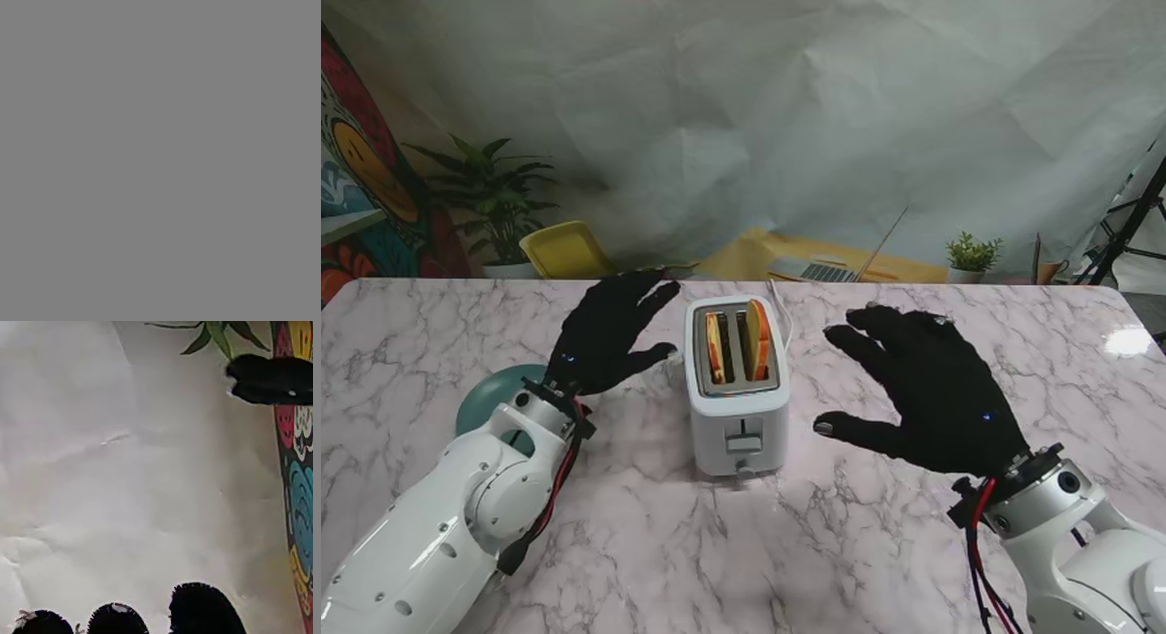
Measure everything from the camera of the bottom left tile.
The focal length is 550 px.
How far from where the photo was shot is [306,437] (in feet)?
4.213

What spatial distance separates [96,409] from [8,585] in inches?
13.28

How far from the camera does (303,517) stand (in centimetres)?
127.6

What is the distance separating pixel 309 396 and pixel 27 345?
2.217 ft

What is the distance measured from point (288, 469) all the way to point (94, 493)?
0.520 meters

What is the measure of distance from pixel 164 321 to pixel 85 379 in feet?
0.699

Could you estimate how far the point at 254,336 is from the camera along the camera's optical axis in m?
1.189

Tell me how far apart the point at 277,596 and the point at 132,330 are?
63.1cm

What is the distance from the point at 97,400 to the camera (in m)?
0.978

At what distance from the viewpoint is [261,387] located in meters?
0.380

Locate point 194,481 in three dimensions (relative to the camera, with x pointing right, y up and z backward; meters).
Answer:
(0.072, -0.010, -1.056)

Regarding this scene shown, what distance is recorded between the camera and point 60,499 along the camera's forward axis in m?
0.910

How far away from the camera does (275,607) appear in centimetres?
117.8

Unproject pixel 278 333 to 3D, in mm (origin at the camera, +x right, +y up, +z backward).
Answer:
(265, 313, -1233)

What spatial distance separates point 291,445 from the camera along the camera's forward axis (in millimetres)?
1266

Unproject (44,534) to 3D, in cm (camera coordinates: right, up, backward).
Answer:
(-18.2, -9.4, -88.5)

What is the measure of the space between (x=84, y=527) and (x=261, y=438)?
0.473 m

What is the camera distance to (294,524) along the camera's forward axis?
4.145 feet
